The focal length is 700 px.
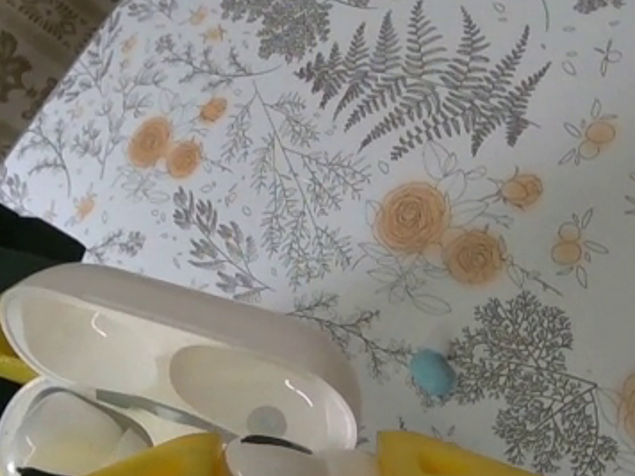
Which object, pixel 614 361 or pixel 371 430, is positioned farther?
pixel 371 430

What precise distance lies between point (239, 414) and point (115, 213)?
0.399 m

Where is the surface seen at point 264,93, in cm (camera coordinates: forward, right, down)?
(45.1, -3.5, -9.5)

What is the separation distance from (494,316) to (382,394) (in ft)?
0.213

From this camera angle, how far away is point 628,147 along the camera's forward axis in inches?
12.70

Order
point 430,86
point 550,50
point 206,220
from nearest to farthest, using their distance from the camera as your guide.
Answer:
point 550,50 < point 430,86 < point 206,220

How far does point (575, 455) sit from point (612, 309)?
0.063m

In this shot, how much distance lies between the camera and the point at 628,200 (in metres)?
0.314

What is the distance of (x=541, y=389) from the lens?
0.998 ft

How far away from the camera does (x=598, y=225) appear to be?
31.7 cm

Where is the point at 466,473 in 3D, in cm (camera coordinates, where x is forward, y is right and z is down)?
(8.0, 1.7, 2.6)

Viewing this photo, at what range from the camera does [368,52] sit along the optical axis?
1.379ft

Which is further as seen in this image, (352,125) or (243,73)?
(243,73)

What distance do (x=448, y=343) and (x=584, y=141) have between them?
11.6cm

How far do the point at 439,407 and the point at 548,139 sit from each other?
13.9cm

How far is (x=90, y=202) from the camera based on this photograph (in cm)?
49.9

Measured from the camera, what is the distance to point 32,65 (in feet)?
2.084

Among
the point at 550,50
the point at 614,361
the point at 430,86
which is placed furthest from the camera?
the point at 430,86

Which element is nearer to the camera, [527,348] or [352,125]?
[527,348]

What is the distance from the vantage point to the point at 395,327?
1.141 feet

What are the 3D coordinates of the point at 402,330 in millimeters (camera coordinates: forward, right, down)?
(345, 41, 45)

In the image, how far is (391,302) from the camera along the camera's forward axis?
35.4cm

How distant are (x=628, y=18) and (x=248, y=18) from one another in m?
0.252
